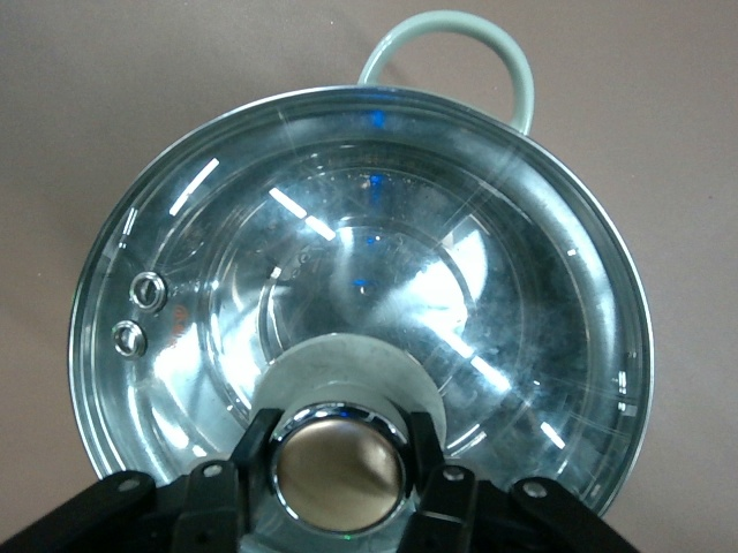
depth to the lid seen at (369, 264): 20.0cm
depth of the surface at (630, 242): 30.3cm
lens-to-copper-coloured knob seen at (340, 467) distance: 12.9cm
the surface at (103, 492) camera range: 10.3cm
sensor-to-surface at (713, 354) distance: 31.8cm
